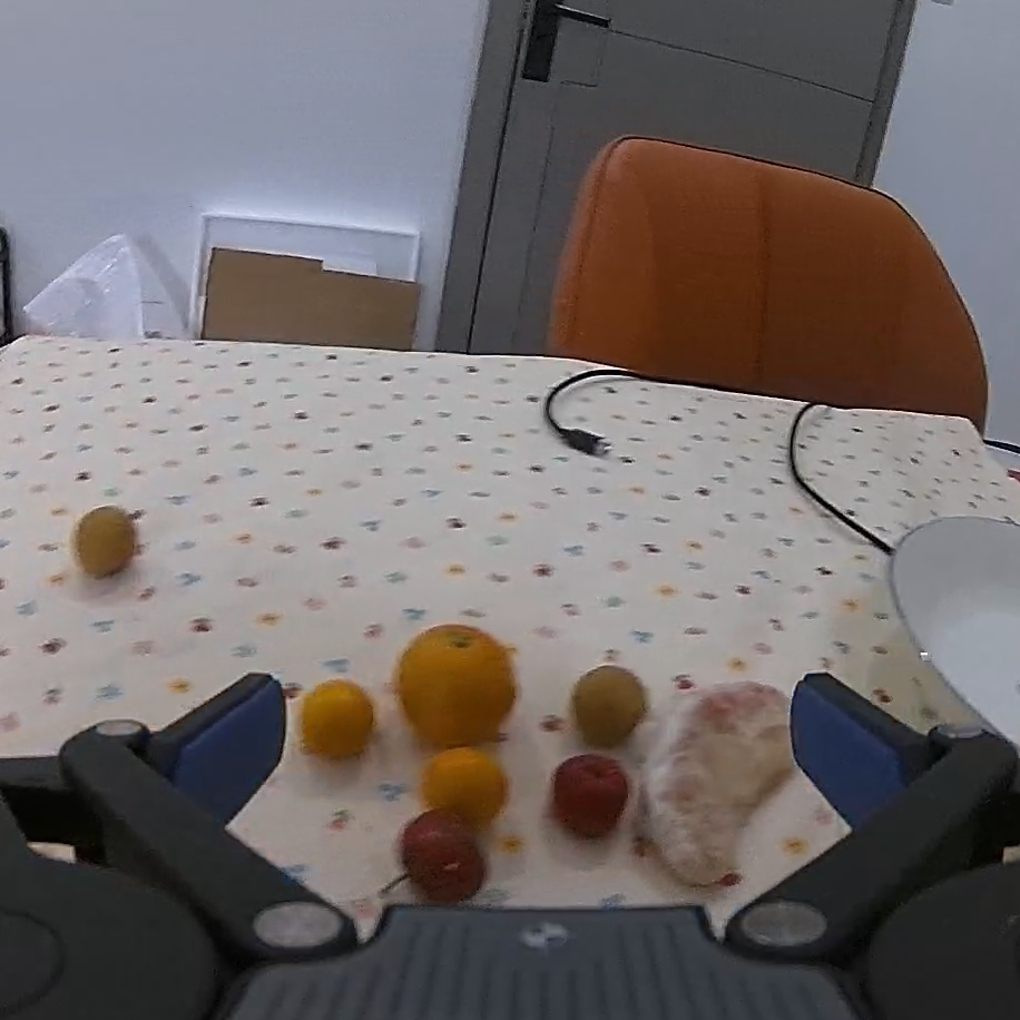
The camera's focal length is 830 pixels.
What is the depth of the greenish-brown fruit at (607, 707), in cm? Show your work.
Real span ≈ 2.6 cm
Edges: (569, 707), (647, 707)
Span in the image = 647 − 569 = 78 px
Depth = focal length × real span ÷ span in the image = 830 × 2.6 ÷ 78 = 27.7 cm
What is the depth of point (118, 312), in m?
1.42
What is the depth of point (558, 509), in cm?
39.1
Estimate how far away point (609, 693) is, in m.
0.26
